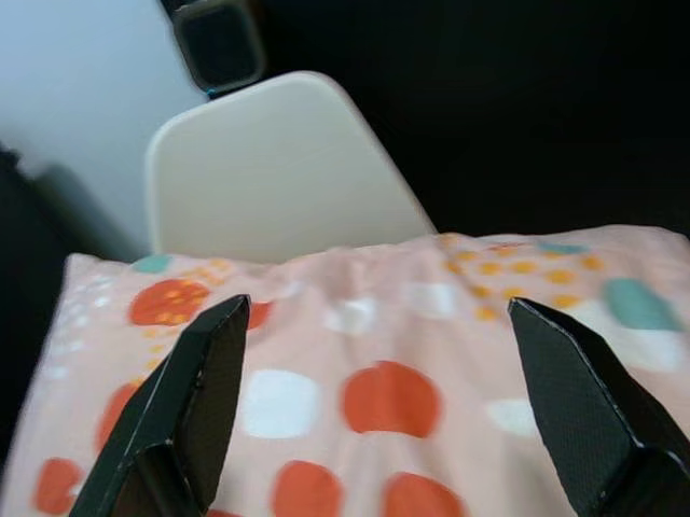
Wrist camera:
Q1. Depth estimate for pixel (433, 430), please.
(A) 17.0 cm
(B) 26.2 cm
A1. B

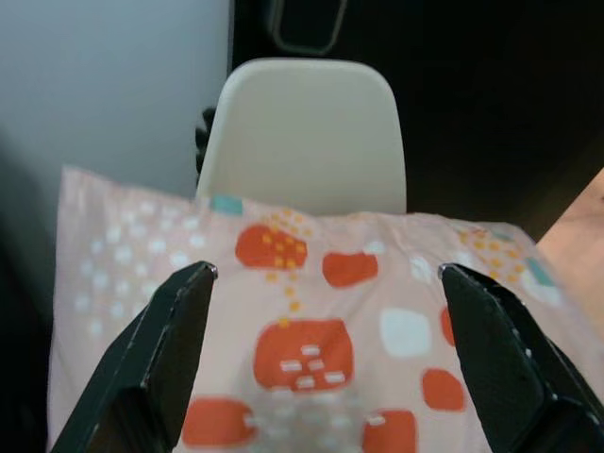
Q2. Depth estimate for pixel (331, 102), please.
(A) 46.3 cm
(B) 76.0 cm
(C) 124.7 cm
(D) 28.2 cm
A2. A

